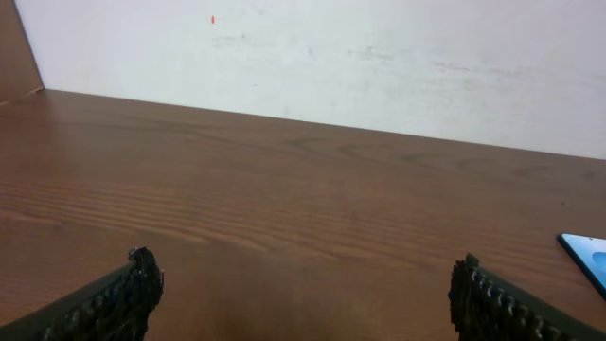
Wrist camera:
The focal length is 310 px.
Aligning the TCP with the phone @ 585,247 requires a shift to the right.
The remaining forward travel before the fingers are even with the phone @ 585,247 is 22 cm.
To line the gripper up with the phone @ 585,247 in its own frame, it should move 34 cm right and 17 cm down.
